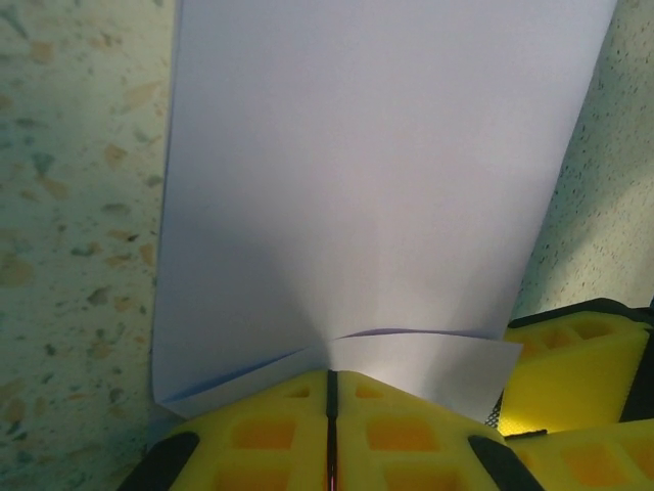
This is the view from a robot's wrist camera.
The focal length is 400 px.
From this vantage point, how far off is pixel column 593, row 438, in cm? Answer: around 8.9 cm
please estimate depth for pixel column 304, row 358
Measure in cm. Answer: around 8.5 cm
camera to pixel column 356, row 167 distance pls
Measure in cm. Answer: around 7.9 cm
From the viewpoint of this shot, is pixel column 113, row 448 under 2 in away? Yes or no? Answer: no
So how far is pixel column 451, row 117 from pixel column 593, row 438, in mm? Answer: around 80 mm
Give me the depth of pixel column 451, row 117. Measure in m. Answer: around 0.094 m
